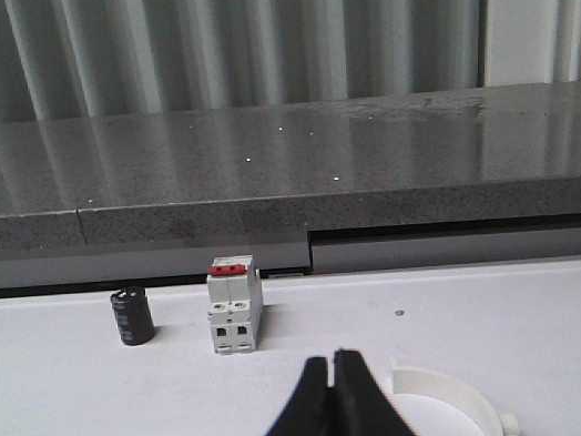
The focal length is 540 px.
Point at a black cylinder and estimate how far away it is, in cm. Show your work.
Position in the image: (130, 306)
Edge pixels: (125, 287), (139, 343)
Size in pixels = √((139 - 125)² + (343 - 287)²) = 58 px
Physical size ≈ 5.2 cm
Distance from the camera = focal length × physical size / size in pixels = 540 × 5.2 / 58 = 48.4 cm
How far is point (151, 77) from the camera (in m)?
1.04
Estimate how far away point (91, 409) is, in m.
0.42
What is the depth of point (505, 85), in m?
1.04
